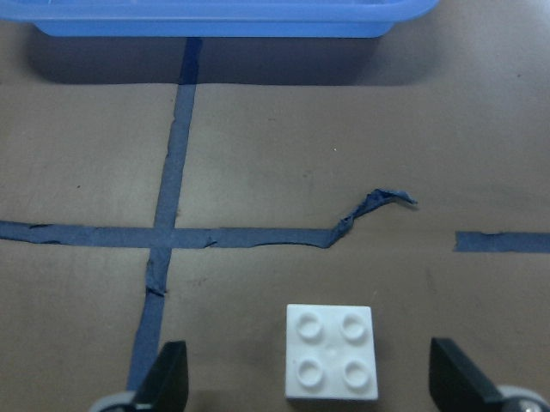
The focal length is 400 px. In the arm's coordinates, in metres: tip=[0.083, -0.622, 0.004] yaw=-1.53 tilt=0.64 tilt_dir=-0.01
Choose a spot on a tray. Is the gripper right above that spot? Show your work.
Tray: at (216, 21)
Where the gripper would land: (306, 350)
Gap right in the picture ≈ -0.041 m
Gap up in the picture ≈ 0.157 m
Picture right, in the arm's axes = (cos(yaw), sin(yaw)) = (cos(-1.53), sin(-1.53)) = (0.041, -0.999)
Picture up, in the arm's axes = (-sin(yaw), cos(yaw)) = (0.999, 0.041)
Move = gap right * picture right + gap up * picture up = -0.041 * (0.041, -0.999) + 0.157 * (0.999, 0.041) = (0.155, 0.047) m
Goal = tip + move = (0.083, -0.622) + (0.155, 0.047) = (0.238, -0.575) m
Length of the move = sqrt(0.155^2 + 0.047^2) = 0.162 m
Lined up (within 0.02 m)? 0.162 >= 0.02, so no
